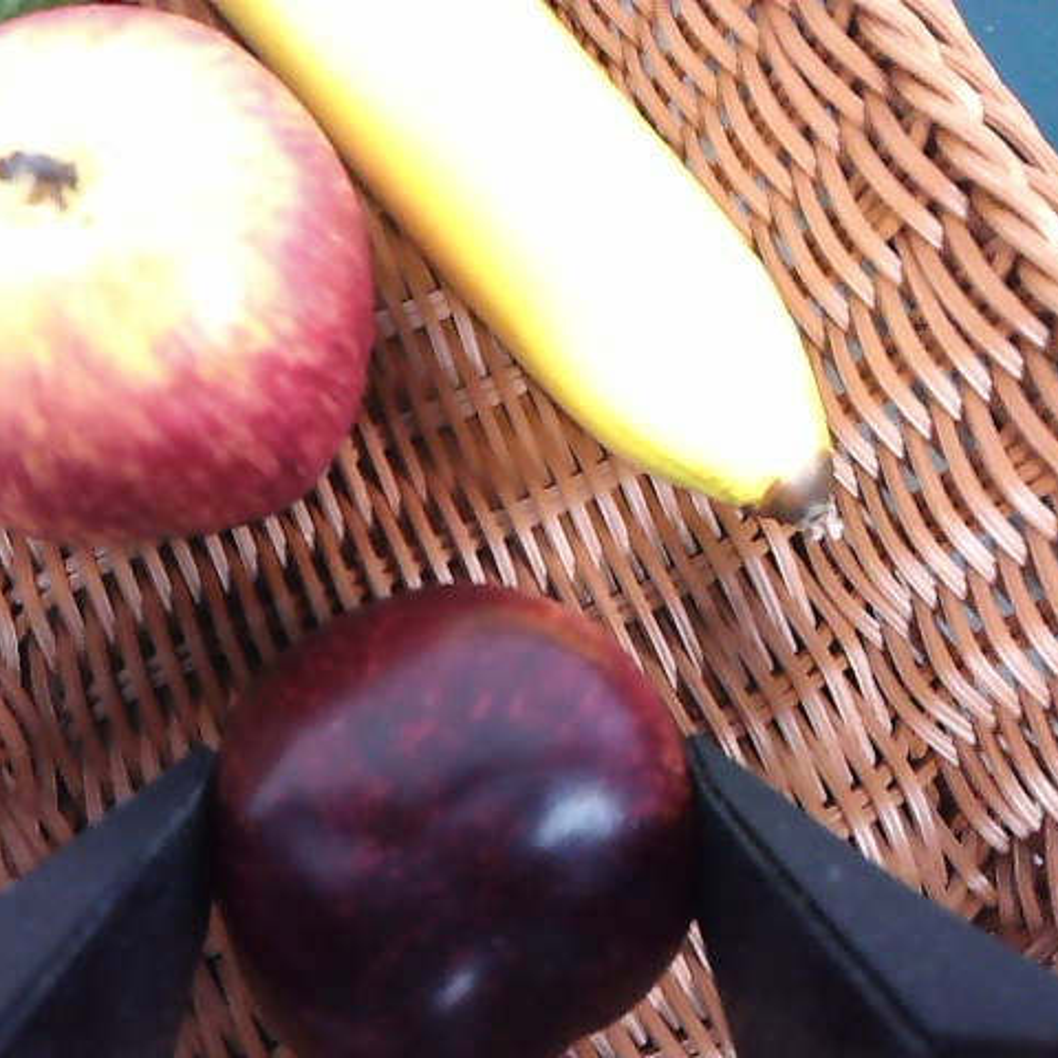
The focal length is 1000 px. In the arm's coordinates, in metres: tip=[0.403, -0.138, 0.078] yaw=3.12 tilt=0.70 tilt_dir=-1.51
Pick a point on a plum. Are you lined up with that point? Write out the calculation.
Plum: pixel (455, 816)
Spot straight below the gripper: (463, 770)
Gap right in the image ≈ 0.001 m
Gap up in the image ≈ -0.007 m
Image right, in the arm's axes = (cos(yaw), sin(yaw)) = (cos(3.12), sin(3.12)) = (-1.000, 0.022)
Image up, in the arm's axes = (-sin(yaw), cos(yaw)) = (-0.022, -1.000)
Move = gap right × image right + gap up × image up = 0.001 × (-1.000, 0.022) + (-0.007) × (-0.022, -1.000) = (-0.001, 0.007) m
New position = tip + move = (0.403, -0.138) + (-0.001, 0.007) = (0.402, -0.131) m
Distance to move = √((-0.001)² + 0.007²) = 0.007 m
Lined up (within 0.02 m)? 0.007 < 0.02, so yes
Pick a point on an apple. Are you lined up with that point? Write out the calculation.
Apple: pixel (95, 265)
Spot straight below the gripper: (463, 770)
Gap right in the image ≈ -0.040 m
Gap up in the image ≈ 0.054 m
Image right, in the arm's axes = (cos(yaw), sin(yaw)) = (cos(3.12), sin(3.12)) = (-1.000, 0.022)
Image up, in the arm's axes = (-sin(yaw), cos(yaw)) = (-0.022, -1.000)
Move = gap right × image right + gap up × image up = -0.040 × (-1.000, 0.022) + 0.054 × (-0.022, -1.000) = (0.039, -0.055) m
New position = tip + move = (0.403, -0.138) + (0.039, -0.055) = (0.442, -0.193) m
Distance to move = √(0.039² + (-0.055)²) = 0.067 m
Lined up (within 0.02 m)? 0.067 ≥ 0.02, so no
